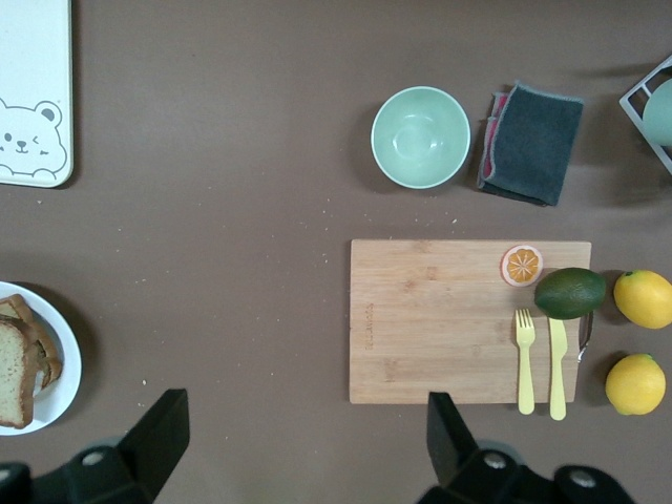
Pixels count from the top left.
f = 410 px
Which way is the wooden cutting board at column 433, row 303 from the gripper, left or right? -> right
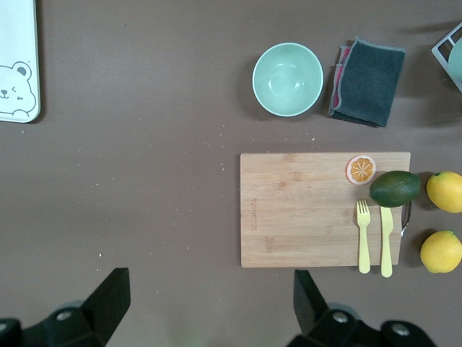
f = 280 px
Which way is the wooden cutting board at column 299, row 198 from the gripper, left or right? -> right
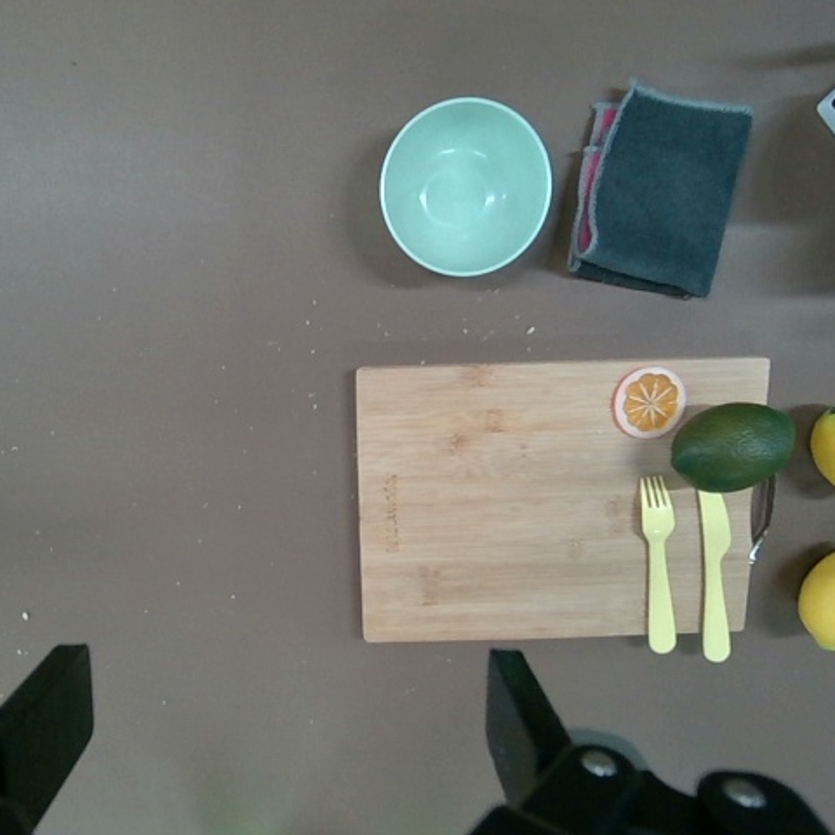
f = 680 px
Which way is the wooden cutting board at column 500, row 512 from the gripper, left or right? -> right
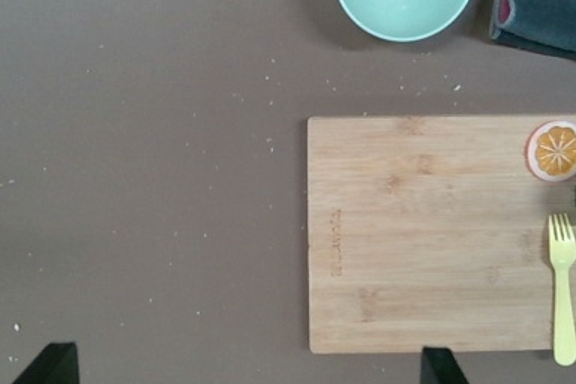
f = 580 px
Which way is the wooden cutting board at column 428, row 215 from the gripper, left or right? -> right
